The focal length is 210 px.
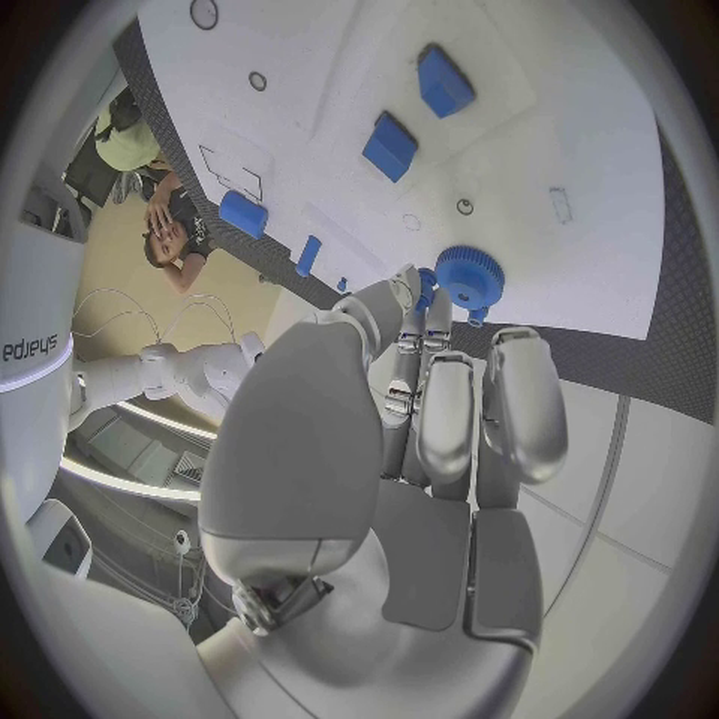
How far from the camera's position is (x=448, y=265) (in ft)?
0.466

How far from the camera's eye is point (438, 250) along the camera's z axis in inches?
6.03

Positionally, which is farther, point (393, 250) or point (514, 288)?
point (393, 250)

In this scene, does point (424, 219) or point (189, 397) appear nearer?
point (424, 219)

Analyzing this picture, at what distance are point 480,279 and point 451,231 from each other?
35mm

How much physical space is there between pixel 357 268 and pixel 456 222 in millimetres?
134

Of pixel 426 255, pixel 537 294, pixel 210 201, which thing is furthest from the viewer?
pixel 210 201

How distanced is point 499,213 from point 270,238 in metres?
0.344

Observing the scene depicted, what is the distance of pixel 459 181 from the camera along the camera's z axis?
90 millimetres

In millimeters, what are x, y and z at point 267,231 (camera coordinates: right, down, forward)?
(-148, -161, 271)

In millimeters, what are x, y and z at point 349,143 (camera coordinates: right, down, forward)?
(-8, -102, 93)

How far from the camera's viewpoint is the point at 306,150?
0.112 metres

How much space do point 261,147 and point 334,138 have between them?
7.4 cm

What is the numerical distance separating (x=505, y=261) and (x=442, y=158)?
7.9 cm

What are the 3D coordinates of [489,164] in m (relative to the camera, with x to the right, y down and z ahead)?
(0.062, -0.078, 0.072)

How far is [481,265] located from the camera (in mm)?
123

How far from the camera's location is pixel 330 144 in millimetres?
102

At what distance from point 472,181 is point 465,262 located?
51 mm

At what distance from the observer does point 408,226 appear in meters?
0.145

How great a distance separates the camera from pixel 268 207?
0.206 metres

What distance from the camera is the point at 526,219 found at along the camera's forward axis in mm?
83

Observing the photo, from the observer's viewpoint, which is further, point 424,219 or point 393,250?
point 393,250

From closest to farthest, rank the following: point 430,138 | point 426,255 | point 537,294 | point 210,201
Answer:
point 430,138, point 537,294, point 426,255, point 210,201
